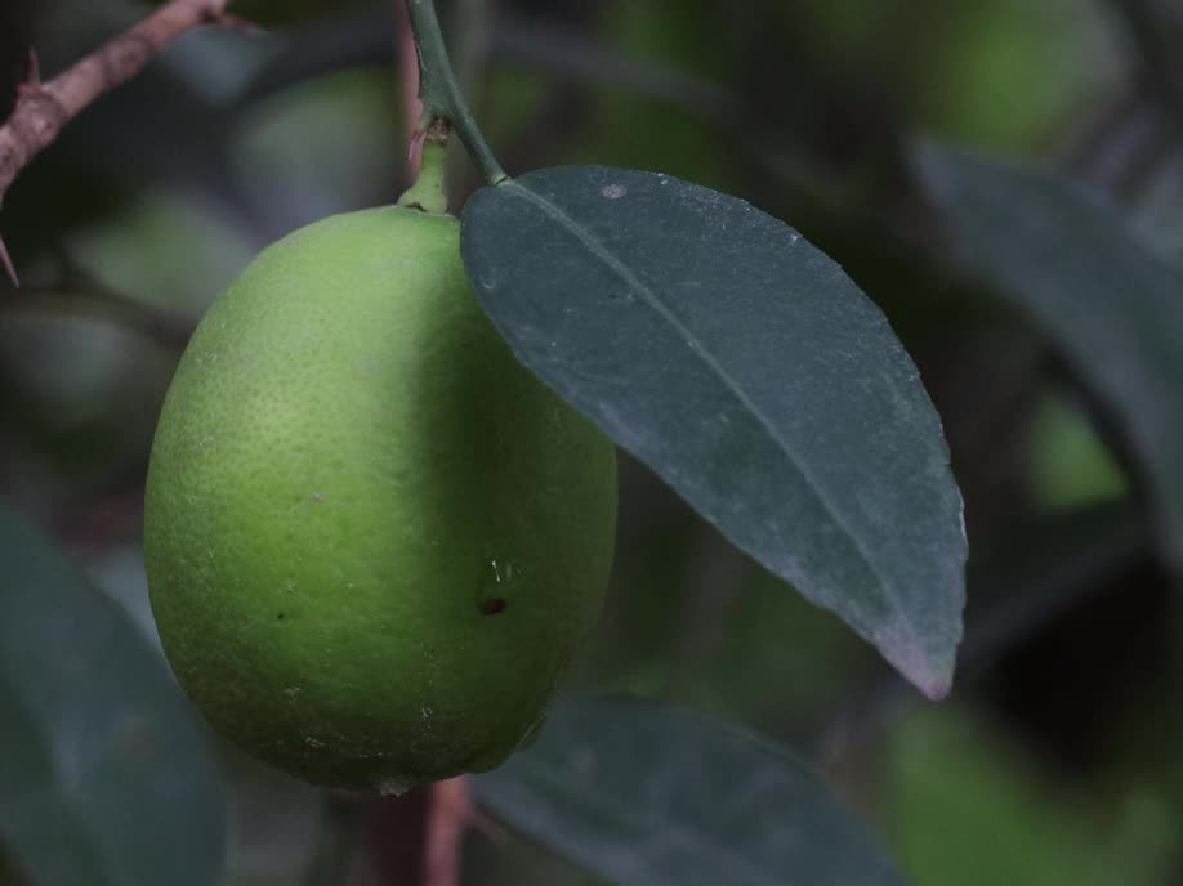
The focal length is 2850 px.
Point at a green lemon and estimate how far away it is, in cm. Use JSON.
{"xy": [371, 514], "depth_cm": 26.1}
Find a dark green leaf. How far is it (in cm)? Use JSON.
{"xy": [736, 385], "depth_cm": 25.1}
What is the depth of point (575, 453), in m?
0.269
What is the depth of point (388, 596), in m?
0.261
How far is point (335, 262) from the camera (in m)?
0.269
